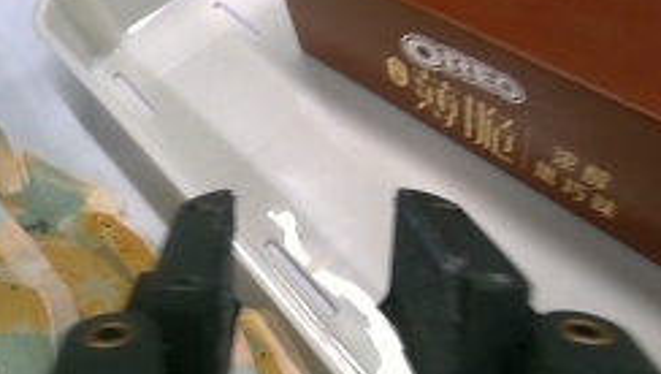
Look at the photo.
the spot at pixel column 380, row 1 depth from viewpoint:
176 millimetres
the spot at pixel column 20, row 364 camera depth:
101 millimetres
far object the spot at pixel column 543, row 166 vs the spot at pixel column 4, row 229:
the spot at pixel column 543, row 166
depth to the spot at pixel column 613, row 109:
142 millimetres
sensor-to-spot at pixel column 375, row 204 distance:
198 millimetres
